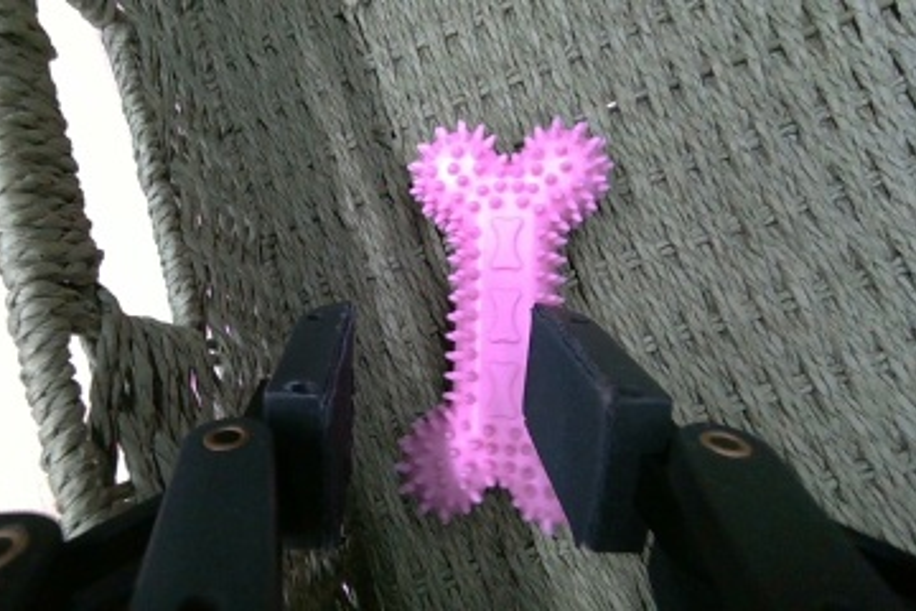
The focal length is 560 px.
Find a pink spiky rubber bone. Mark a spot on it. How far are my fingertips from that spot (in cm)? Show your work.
Where the fingertips would meet: pixel (429, 337), depth ≈ 11.2 cm
Pink spiky rubber bone: pixel (505, 202), depth ≈ 16.2 cm
Forward = object depth - fingertip depth = 16.2 - 11.2 = 5.0 cm
Right of the fingertips ≈ 2.6 cm
Down from the fingertips ≈ -3.7 cm
Total distance = sqrt(forward^2 + right^2 + down^2) = sqrt(5.0^2 + 2.6^2 + (-3.7)^2) = 6.7 cm
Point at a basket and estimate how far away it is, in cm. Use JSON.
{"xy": [749, 253], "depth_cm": 17.1}
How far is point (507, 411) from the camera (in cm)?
15.3
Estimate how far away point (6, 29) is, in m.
0.093
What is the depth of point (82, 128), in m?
0.226
